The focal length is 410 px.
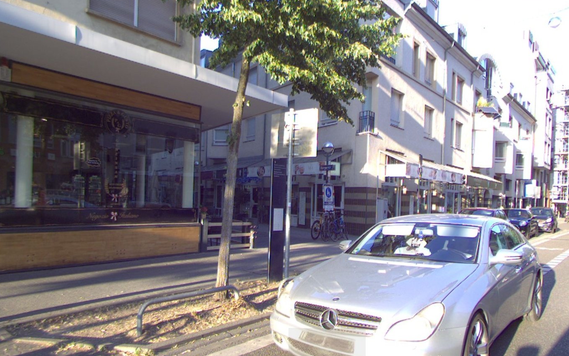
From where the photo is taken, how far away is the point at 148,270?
25.9ft

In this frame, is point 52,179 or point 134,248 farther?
point 52,179

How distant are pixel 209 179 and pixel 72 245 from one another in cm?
2234

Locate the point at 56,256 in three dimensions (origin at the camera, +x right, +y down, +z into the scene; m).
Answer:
(-4.37, 1.44, 7.72)

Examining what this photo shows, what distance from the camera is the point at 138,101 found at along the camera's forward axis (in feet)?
30.2

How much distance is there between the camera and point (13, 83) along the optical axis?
720 centimetres

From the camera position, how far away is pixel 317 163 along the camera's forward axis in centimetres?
1815

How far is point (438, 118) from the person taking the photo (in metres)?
23.6

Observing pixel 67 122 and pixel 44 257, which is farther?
pixel 67 122

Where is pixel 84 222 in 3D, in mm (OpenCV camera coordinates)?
(-4041, 857, 8175)

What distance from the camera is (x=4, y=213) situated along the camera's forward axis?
7.05 meters

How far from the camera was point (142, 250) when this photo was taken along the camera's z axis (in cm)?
913

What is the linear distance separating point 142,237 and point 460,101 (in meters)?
22.8

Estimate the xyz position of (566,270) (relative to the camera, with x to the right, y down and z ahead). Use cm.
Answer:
(639, 203, 956)

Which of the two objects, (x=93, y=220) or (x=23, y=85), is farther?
(x=93, y=220)

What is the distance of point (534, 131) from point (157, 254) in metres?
47.1

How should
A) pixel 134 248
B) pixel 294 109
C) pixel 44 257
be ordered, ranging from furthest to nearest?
pixel 134 248
pixel 44 257
pixel 294 109

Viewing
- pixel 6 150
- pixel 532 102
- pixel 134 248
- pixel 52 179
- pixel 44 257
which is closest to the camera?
pixel 44 257

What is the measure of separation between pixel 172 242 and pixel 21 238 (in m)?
3.28

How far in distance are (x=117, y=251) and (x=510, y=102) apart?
1444 inches

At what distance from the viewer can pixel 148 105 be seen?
30.9 feet

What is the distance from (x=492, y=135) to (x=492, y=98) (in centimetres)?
565

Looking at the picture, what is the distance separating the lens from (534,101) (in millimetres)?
46130
